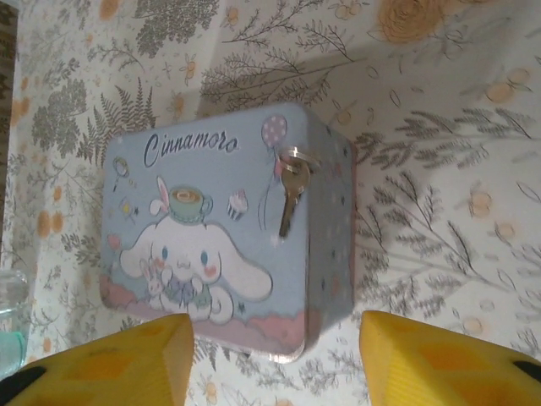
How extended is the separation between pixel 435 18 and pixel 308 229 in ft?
0.513

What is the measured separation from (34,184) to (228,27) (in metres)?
0.391

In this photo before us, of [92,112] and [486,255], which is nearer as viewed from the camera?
[486,255]

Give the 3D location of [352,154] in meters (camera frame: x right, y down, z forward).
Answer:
(0.052, -0.032, 0.216)

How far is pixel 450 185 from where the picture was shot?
0.191 meters

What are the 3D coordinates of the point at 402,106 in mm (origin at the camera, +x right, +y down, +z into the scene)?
(82, -60, 207)

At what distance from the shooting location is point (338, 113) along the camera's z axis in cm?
23.1

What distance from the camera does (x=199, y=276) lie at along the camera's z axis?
0.193 m

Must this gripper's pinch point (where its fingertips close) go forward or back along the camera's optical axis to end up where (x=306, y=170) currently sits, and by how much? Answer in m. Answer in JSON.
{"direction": "forward", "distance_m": 0.063}

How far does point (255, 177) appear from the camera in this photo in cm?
17.3

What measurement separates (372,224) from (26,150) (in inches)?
21.24

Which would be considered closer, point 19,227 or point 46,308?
point 46,308

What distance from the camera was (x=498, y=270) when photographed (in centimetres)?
17.6

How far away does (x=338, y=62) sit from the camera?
233mm

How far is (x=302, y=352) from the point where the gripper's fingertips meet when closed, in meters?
0.073

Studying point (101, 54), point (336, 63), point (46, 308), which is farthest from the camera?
point (46, 308)

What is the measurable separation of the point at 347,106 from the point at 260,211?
0.107 meters

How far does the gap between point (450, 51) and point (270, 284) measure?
0.172m

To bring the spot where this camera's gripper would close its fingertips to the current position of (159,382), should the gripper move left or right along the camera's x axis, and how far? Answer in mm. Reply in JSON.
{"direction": "left", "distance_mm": 25}

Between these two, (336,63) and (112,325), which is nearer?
(336,63)

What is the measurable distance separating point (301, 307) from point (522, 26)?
19.0cm

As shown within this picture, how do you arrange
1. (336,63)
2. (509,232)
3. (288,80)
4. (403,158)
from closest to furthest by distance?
(509,232) → (403,158) → (336,63) → (288,80)

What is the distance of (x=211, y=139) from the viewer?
19.2 centimetres

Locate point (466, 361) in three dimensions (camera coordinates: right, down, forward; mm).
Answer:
(41, 33, 69)

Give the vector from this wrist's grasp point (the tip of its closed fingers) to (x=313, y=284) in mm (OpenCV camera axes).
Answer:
(18, 4, 66)

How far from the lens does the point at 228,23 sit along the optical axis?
0.957 ft

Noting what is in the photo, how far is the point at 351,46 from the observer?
0.749 ft
